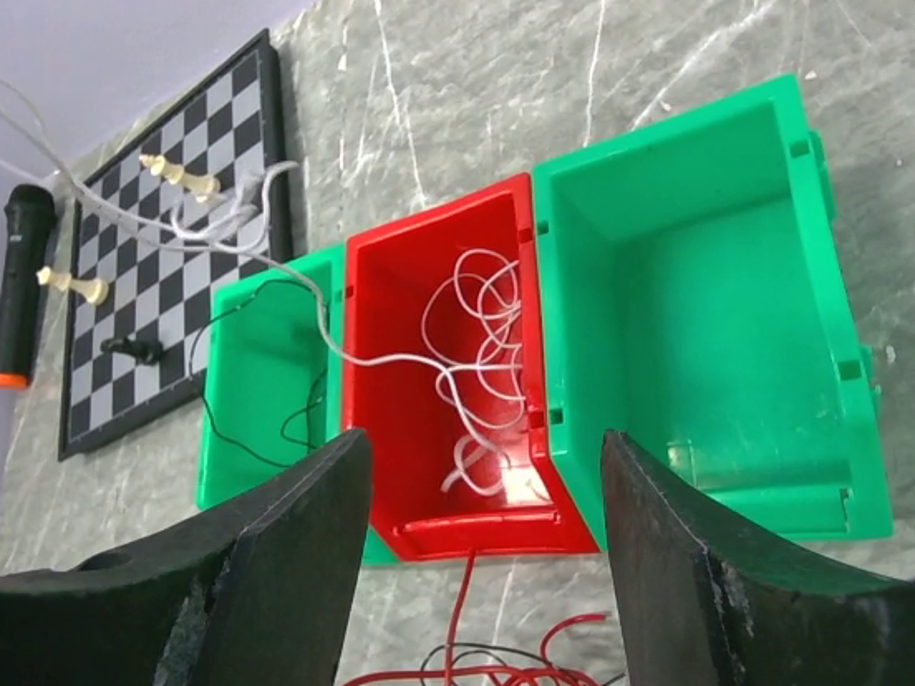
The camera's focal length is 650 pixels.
**Question:** How long is a straight line from the fingertips to the adjoining green tray at pixel 700,333?
**Answer:** about 0.211 m

**Question:** Distance of the red tray at pixel 401,259 from the gripper fingertips?
**Answer:** about 0.242 m

